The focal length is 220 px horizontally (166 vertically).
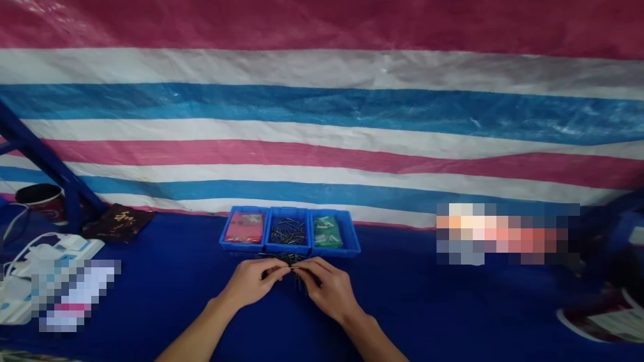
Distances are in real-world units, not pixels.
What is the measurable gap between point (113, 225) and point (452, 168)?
2.730 feet

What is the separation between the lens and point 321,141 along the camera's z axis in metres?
0.444

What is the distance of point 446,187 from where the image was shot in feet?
1.833

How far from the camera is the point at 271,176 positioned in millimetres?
507

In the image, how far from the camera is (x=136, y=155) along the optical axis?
1.264 ft

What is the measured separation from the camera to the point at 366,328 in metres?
0.336

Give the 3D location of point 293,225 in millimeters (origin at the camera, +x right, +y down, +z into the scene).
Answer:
(-71, 147, 540)

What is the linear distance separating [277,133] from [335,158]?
5.45 inches

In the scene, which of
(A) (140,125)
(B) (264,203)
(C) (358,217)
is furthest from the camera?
(C) (358,217)

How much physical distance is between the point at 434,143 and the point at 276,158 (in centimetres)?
27.9

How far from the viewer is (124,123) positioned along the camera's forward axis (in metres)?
0.345

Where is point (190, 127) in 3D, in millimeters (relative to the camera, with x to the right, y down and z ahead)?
(-254, -142, 390)

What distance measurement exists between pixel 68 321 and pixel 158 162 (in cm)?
41.6

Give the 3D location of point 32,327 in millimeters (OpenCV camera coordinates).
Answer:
(-473, 324, 215)

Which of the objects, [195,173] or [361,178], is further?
[361,178]

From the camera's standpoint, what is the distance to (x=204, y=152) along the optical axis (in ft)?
1.415

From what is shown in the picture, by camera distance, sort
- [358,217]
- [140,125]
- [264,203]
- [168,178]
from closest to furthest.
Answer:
[140,125] < [168,178] < [264,203] < [358,217]

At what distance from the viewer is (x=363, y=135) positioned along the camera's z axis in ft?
1.424

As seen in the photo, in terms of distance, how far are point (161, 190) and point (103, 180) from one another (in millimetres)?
155

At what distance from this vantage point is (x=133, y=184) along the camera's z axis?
0.431 m

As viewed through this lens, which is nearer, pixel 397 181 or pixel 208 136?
pixel 208 136

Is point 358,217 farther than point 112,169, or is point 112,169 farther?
point 358,217

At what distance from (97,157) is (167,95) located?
249mm
